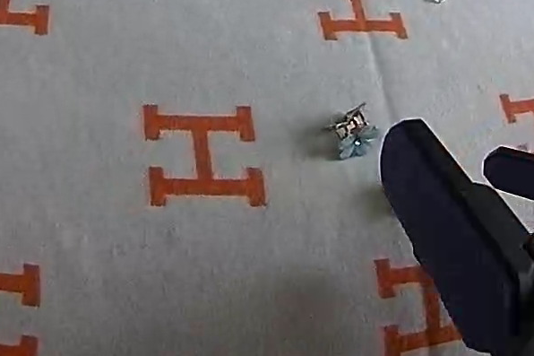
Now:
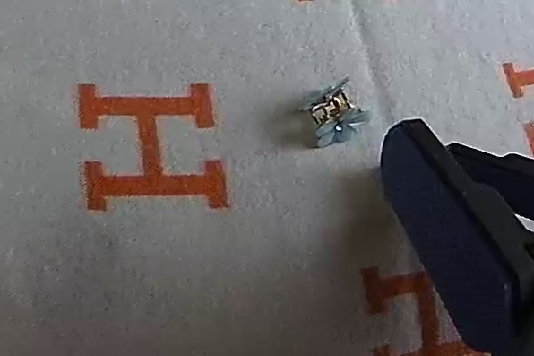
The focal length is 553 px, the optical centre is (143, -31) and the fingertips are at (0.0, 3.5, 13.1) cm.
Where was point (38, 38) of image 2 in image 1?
[108, 66]
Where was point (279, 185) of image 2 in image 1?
[307, 188]
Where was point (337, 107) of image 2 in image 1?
[356, 125]
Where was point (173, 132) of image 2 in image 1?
[221, 144]
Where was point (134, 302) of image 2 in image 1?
[187, 281]
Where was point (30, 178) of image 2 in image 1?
[102, 180]
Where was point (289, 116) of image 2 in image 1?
[316, 133]
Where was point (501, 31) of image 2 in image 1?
[499, 67]
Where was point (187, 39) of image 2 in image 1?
[233, 70]
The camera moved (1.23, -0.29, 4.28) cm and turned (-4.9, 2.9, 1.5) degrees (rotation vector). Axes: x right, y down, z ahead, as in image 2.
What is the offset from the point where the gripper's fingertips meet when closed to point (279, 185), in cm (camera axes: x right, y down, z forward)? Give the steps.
In image 1: (307, 188)
Lens distortion: too large to triangulate
Depth by eye ≈ 17.0 cm
Right of the camera ≈ 4.5 cm
Down from the camera ≈ 7.2 cm
Offset = (right, down, depth) - fingertips = (4.5, 7.2, 17.0) - (0.0, 3.5, 13.1) = (4.5, 3.7, 3.9) cm
Between the fingers? no
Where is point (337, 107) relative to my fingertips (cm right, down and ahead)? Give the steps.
In image 1: (356, 125)
Lens distortion: too large to triangulate
Depth by eye ≈ 17.8 cm
Right of the camera ≈ 6.7 cm
Down from the camera ≈ 4.7 cm
Offset = (right, down, depth) - fingertips = (6.7, 4.7, 17.8) - (0.0, 3.5, 13.1) = (6.7, 1.2, 4.7) cm
Between the fingers? no
